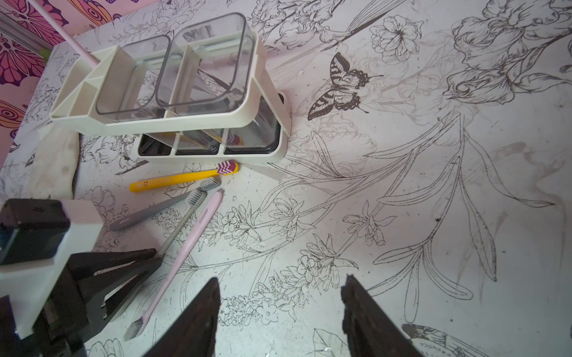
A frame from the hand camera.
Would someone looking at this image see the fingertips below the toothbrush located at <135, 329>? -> No.
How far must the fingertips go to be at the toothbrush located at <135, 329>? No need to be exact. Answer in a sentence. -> The distance separating the toothbrush located at <135, 329> from the fingertips is 0.25 metres.
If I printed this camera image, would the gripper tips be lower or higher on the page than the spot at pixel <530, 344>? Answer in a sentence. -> In the camera image, the gripper tips appear higher than the spot at pixel <530, 344>.
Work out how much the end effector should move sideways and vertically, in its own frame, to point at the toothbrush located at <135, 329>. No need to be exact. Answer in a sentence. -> To line the gripper up with the toothbrush located at <135, 329> in its own frame, it should move 0.17 metres left and 0.17 metres down.
